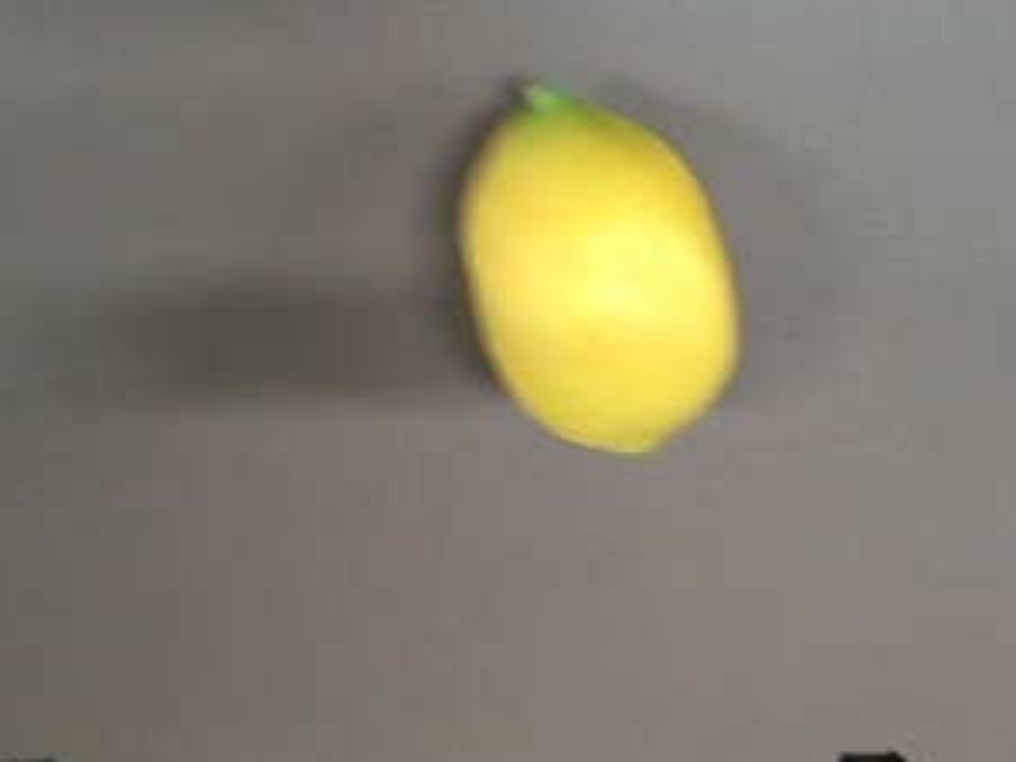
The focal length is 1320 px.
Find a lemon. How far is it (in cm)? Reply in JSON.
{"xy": [599, 270], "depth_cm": 29.8}
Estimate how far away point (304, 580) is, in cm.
38.2
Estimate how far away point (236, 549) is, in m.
0.378
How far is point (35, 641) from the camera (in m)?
0.387
